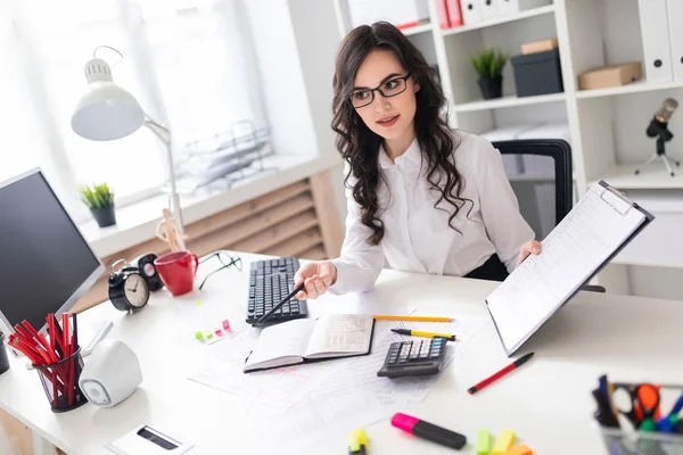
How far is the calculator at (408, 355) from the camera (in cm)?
107.4
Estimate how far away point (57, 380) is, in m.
1.22
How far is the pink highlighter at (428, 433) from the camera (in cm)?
89.1
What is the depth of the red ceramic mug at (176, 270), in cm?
173.7
